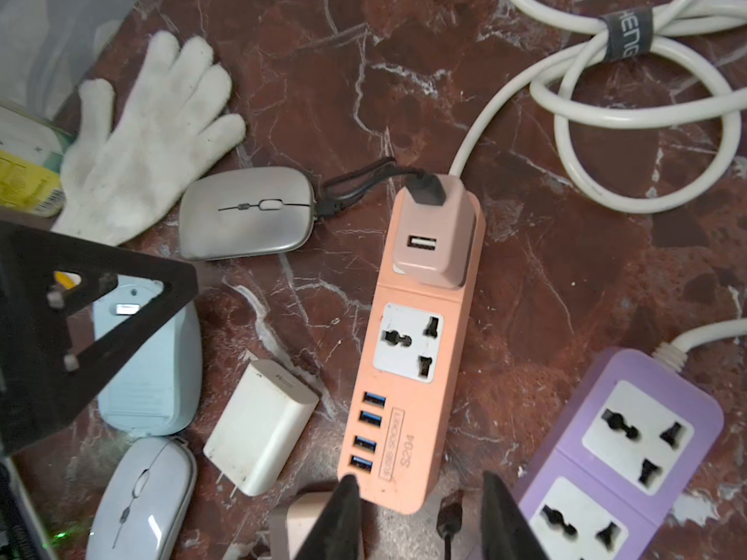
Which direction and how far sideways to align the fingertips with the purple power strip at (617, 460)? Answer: Roughly 8.8 centimeters right for the purple power strip at (617, 460).
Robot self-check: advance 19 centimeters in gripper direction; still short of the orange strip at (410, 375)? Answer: No
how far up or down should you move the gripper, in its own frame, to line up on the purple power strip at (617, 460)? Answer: The up/down offset of the purple power strip at (617, 460) from the tool axis, in the gripper's own frame, is 5.3 centimeters down.
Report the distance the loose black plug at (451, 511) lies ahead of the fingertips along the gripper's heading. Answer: Approximately 5.9 centimeters.
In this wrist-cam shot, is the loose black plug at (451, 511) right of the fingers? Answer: Yes
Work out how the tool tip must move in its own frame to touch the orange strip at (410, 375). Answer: Using the gripper's own axes, the move from the fingertips to the orange strip at (410, 375) is 0.5 centimeters left, 4.1 centimeters down and 9.0 centimeters forward.
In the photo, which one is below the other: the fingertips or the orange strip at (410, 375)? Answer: In the photo, the fingertips are below the orange strip at (410, 375).
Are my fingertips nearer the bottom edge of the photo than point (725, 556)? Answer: No.
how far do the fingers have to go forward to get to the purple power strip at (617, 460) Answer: 5.2 centimeters from the fingertips.
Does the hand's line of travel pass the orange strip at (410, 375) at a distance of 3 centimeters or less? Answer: No
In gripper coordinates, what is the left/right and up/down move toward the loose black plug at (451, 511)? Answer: To center the loose black plug at (451, 511) on the tool axis, the gripper moves 1.6 centimeters right and 9.8 centimeters down.
